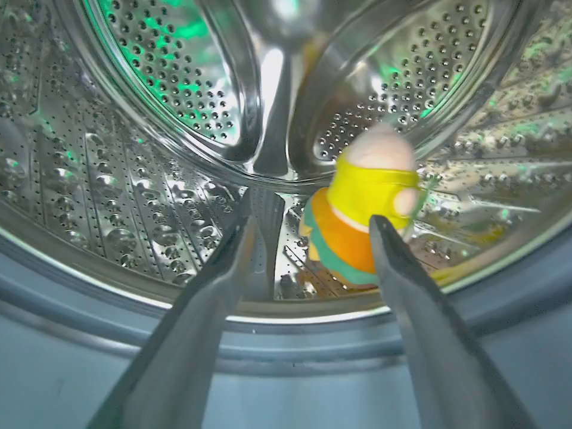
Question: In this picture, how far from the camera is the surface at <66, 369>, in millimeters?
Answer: 150

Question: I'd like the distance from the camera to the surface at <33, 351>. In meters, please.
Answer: 0.147

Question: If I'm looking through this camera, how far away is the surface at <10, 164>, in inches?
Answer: 6.9

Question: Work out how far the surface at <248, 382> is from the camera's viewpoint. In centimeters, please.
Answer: 16.9

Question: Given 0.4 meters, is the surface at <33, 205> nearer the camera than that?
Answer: yes

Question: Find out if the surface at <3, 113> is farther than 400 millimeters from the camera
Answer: no

